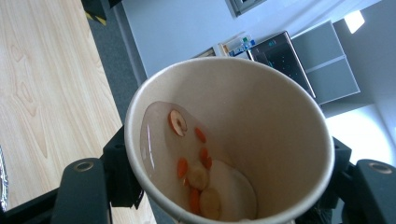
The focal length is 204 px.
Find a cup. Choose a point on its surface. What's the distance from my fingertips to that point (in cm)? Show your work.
Where the fingertips would meet: pixel (213, 123), depth: about 11.2 cm
Cup: pixel (261, 112), depth: about 10.2 cm
Forward = object depth - fingertip depth = 10.2 - 11.2 = -1.0 cm
Right of the fingertips: about 2.3 cm
Down from the fingertips: about -0.6 cm
Distance = sqrt(forward^2 + right^2 + down^2) = sqrt((-1.0)^2 + 2.3^2 + (-0.6)^2) = 2.6 cm
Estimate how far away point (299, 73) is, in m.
1.624
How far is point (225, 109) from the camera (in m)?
0.116
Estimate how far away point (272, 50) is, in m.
1.693
